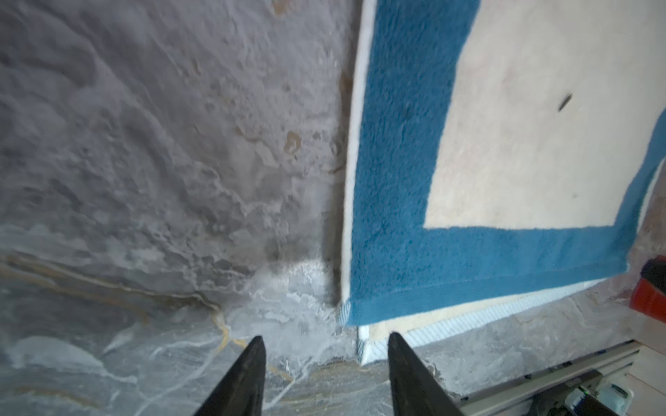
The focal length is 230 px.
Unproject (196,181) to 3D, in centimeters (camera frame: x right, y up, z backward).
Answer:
(-5.0, 1.1, -9.0)

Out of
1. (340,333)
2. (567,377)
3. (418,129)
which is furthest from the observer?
(567,377)

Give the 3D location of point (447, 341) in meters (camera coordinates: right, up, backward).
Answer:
(0.098, -0.097, -0.188)

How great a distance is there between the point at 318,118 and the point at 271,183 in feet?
0.11

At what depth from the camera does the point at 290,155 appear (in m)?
0.10

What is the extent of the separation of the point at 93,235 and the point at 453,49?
6.33 inches

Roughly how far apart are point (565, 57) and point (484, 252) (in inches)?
4.58

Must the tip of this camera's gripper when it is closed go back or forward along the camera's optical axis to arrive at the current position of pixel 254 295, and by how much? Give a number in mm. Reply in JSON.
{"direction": "forward", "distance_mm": 19}

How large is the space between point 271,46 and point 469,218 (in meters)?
0.13

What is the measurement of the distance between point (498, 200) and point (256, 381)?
0.16 m

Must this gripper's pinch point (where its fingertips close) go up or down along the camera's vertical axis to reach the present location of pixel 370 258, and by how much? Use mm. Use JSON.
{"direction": "up", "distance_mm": 28}

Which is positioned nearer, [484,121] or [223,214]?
[223,214]

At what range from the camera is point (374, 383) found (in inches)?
6.61

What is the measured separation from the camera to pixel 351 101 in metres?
0.10

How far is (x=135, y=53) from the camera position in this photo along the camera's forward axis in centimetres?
7.4

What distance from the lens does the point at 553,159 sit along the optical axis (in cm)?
15.4

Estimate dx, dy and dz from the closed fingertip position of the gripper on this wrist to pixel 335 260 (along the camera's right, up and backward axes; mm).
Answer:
(6, 27, -31)

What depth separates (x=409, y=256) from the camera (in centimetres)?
13.3

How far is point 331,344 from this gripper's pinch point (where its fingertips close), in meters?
0.05

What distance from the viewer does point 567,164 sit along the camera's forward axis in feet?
0.53

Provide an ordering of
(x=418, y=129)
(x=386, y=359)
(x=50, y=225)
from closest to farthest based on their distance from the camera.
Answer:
(x=50, y=225) → (x=418, y=129) → (x=386, y=359)

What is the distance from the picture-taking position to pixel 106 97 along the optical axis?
0.07 metres

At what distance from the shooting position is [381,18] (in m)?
0.09

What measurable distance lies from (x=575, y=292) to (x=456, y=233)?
0.827ft

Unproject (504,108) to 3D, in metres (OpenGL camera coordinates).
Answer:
(0.096, 0.053, -0.125)

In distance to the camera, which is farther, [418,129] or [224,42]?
[418,129]
